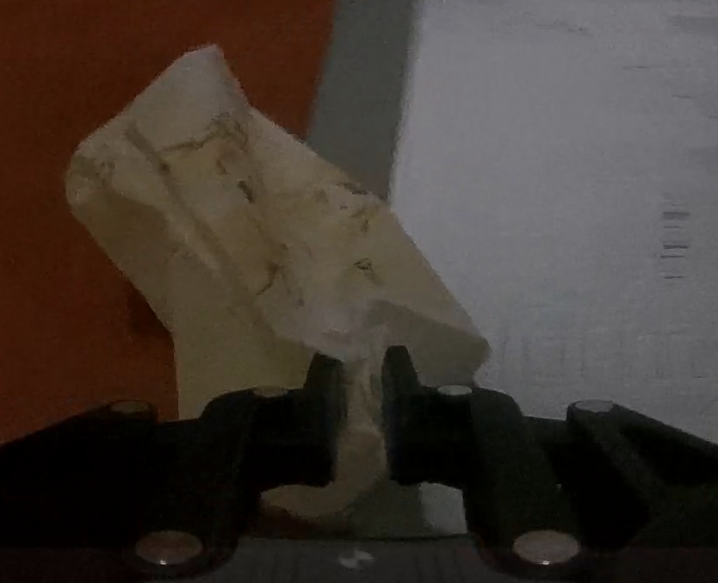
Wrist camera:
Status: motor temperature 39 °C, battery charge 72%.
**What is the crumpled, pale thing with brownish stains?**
It looks like a crumpled piece of stained paper or cloth.

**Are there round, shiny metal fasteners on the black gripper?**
Yes, there are several.

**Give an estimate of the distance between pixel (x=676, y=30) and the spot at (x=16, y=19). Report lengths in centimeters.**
37.7

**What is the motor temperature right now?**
It is 39 °C.

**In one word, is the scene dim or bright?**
Dim

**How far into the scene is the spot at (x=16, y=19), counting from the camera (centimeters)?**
34.4

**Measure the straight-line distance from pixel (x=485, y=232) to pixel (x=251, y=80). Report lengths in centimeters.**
13.4

